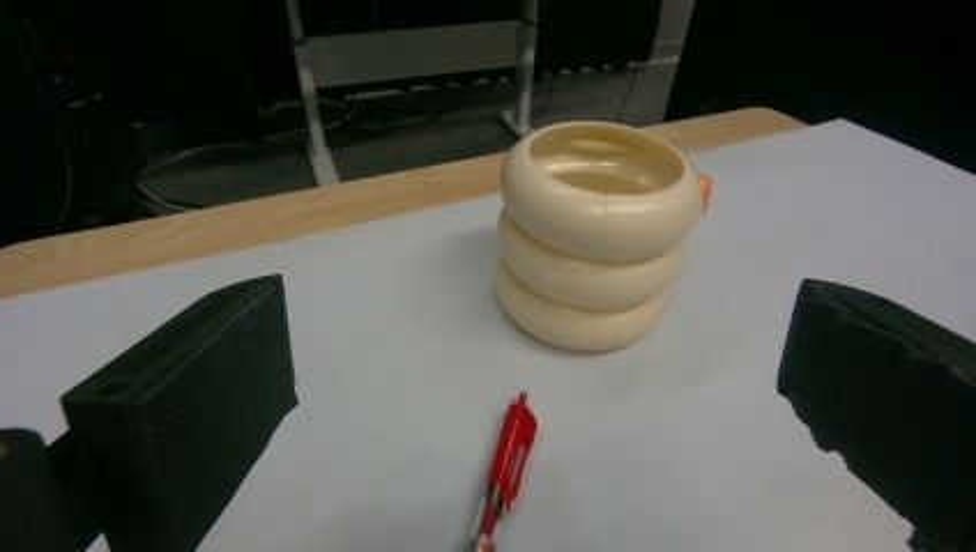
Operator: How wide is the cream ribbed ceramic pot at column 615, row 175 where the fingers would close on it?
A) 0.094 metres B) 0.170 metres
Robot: A)
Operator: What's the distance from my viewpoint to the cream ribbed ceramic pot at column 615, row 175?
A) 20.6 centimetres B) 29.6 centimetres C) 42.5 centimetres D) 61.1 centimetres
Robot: B)
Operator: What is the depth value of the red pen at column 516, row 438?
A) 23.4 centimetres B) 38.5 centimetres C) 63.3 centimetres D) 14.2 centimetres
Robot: A)
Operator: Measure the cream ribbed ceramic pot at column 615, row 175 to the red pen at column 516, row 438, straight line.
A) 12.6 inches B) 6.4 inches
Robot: B)
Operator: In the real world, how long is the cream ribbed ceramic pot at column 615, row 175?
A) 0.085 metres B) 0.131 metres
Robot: B)
